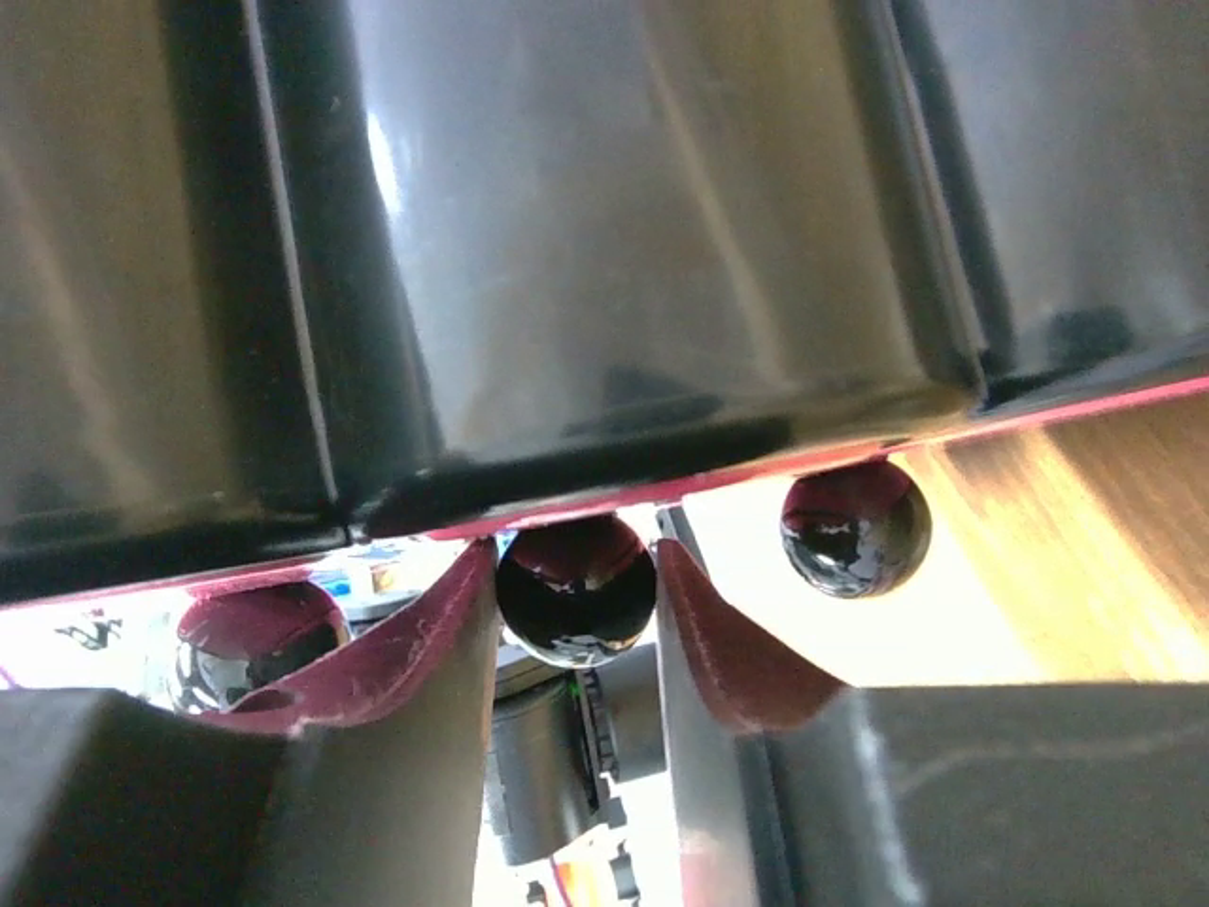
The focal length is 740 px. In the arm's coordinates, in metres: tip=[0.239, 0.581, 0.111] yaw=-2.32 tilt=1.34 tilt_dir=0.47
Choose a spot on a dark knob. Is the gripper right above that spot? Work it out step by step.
Dark knob: at (854, 520)
Going straight down, the gripper lands at: (963, 490)
Gap right in the picture ≈ -0.010 m
Gap up in the picture ≈ -0.010 m
Picture right, in the arm's axes = (cos(yaw), sin(yaw)) = (cos(-2.32), sin(-2.32)) = (-0.681, -0.732)
Picture up, in the arm's axes = (-sin(yaw), cos(yaw)) = (0.732, -0.681)
Move = gap right · picture right + gap up · picture up = -0.010 · (-0.681, -0.732) + (-0.010) · (0.732, -0.681) = (-0.001, 0.014) m
Goal = tip + move = (0.239, 0.581) + (-0.001, 0.014) = (0.238, 0.595) m
Distance to move = √((-0.001)² + 0.014²) = 0.014 m
Lined up (within 0.02 m)? 0.014 < 0.02, so yes
